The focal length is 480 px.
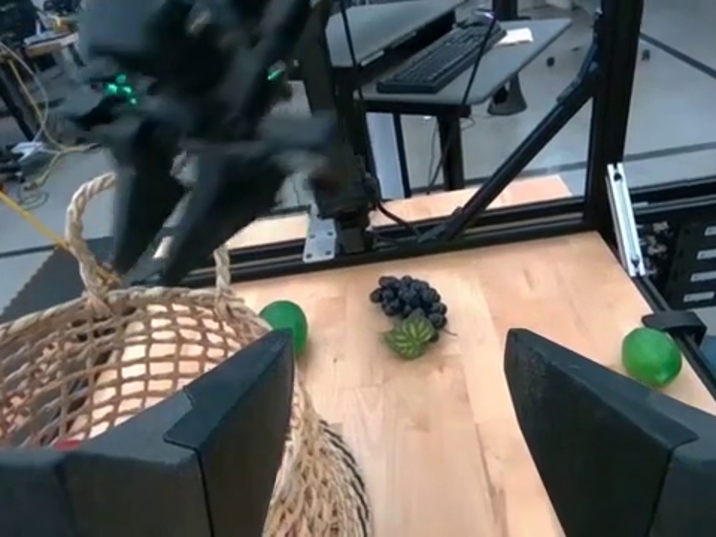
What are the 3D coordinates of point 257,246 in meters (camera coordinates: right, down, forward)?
(-0.171, -0.036, 0.820)

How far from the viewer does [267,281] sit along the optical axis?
2.491ft

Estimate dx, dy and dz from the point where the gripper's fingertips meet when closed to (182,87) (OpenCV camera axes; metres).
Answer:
(-0.102, -0.115, 0.143)

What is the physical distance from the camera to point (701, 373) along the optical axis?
0.491 meters

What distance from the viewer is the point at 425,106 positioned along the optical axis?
1158 mm

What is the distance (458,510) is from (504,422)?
0.104 metres

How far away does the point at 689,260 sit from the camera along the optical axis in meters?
0.726

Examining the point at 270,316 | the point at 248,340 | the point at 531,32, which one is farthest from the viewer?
the point at 531,32

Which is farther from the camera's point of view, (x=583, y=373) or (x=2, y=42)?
(x=2, y=42)

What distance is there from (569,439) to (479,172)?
2772 millimetres

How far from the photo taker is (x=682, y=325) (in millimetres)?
530

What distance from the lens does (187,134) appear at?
0.266m

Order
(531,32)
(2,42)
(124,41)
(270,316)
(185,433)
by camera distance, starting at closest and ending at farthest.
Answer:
(185,433) < (124,41) < (270,316) < (531,32) < (2,42)

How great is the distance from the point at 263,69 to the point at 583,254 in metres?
0.555

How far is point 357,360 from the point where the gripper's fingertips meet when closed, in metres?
0.493

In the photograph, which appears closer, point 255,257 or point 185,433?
point 185,433

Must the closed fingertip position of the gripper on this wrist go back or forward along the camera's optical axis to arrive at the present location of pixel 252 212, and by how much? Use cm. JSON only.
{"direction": "forward", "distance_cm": 16.4}

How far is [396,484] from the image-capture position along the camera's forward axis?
458 millimetres

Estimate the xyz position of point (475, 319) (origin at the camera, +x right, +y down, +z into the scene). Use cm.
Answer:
(14.8, 6.5, 61.3)

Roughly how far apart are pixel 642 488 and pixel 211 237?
0.231 meters

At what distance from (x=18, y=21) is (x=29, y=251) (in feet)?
7.216

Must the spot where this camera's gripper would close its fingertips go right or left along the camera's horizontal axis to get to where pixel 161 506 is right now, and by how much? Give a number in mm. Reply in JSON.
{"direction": "left", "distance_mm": 31}

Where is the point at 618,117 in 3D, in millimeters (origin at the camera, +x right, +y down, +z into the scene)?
(327, -190, 605)

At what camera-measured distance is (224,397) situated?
0.239 feet

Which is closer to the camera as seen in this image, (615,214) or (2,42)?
(615,214)

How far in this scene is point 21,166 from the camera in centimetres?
390.0

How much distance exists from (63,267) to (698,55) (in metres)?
4.541
